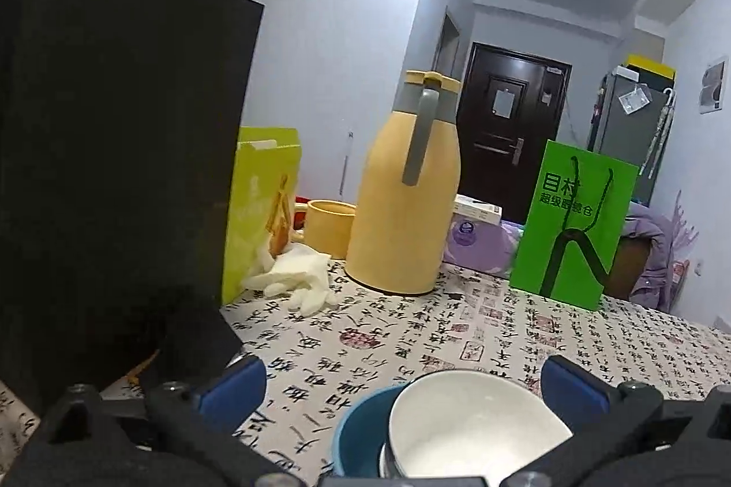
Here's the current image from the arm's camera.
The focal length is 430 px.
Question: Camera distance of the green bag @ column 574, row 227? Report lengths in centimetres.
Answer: 71.6

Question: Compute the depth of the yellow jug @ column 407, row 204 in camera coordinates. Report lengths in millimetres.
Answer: 578

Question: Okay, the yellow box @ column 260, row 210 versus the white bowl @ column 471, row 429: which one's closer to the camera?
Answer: white bowl

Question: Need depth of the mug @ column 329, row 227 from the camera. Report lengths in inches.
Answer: 27.2

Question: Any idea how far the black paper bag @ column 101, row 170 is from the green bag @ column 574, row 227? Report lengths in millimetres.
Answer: 695

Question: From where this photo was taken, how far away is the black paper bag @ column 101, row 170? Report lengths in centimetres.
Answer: 23.9

